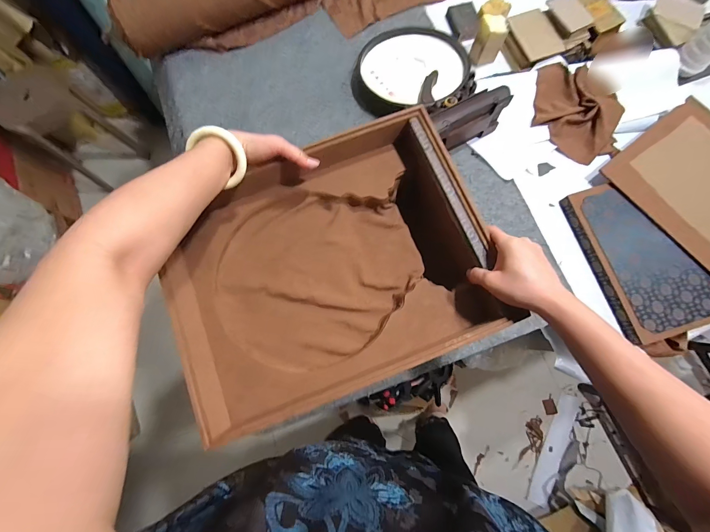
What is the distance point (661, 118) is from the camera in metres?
0.759

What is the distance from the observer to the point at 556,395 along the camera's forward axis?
1235mm

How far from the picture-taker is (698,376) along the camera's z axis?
127.2 centimetres

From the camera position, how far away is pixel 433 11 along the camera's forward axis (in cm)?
83.1

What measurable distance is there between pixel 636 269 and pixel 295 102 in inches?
34.25

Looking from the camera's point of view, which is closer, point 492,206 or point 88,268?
point 88,268

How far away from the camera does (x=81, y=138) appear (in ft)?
4.327

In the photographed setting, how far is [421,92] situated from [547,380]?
3.950 ft

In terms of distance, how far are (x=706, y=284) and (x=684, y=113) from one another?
43.7 centimetres

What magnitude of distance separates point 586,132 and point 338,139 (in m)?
0.665

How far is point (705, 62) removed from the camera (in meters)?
0.782

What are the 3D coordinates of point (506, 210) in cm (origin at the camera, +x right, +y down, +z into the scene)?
(35.1, -13.0, 70.9)

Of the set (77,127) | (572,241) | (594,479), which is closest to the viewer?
(572,241)

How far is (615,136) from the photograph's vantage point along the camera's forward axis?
0.756 metres

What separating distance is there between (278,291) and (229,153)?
20.6cm

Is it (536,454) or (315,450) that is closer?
(315,450)

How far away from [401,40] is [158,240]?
0.822m

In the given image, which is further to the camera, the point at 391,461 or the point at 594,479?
the point at 594,479

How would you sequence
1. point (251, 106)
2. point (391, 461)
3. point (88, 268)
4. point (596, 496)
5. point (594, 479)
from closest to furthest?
point (88, 268)
point (391, 461)
point (251, 106)
point (596, 496)
point (594, 479)

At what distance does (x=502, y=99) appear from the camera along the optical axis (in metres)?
0.661

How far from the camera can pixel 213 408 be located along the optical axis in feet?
1.242

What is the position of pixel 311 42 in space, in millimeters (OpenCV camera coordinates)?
(-115, -593, 808)

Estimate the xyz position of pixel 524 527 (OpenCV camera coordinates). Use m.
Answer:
(0.127, 0.196, 0.228)
